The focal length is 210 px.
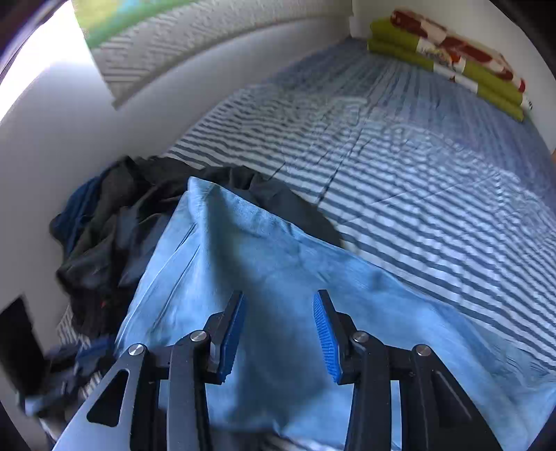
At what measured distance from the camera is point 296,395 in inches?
6.61

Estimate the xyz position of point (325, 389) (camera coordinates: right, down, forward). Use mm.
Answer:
(46, 145, 169)

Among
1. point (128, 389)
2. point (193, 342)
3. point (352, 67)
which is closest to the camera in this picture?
point (128, 389)

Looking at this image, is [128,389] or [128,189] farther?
[128,189]

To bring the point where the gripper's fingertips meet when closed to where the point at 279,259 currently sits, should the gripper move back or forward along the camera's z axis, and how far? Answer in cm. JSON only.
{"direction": "forward", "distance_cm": 6.9}

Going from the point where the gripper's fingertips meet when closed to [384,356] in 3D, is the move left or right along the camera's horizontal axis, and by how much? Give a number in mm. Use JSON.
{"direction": "right", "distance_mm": 35}

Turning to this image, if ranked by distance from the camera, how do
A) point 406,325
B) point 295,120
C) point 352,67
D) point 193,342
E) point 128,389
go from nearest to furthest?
point 128,389 < point 193,342 < point 406,325 < point 295,120 < point 352,67

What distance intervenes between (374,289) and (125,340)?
0.252 metres

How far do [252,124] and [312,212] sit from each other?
0.285m

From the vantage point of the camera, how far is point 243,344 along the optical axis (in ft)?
0.548

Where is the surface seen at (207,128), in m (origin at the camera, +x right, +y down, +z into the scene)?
(-0.174, -0.275, 0.449)

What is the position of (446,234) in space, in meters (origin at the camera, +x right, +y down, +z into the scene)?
(0.255, -0.011, 0.253)

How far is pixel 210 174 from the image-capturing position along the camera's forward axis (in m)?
0.317

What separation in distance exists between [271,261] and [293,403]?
14.6cm

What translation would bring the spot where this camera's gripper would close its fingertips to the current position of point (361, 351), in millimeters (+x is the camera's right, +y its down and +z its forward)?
(29, 3, -64)

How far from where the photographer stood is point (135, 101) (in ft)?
1.055

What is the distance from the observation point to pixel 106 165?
347mm

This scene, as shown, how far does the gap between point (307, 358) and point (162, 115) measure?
586 mm

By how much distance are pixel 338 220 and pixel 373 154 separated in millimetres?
163

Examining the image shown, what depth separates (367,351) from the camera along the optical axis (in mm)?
64

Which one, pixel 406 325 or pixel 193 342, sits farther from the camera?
pixel 406 325

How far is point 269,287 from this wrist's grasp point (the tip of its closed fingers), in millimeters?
60

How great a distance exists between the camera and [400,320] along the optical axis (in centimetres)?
17.8

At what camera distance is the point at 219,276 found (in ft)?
0.580

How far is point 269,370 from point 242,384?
0.094 ft

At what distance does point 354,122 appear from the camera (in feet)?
1.275

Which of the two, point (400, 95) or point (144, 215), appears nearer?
point (144, 215)
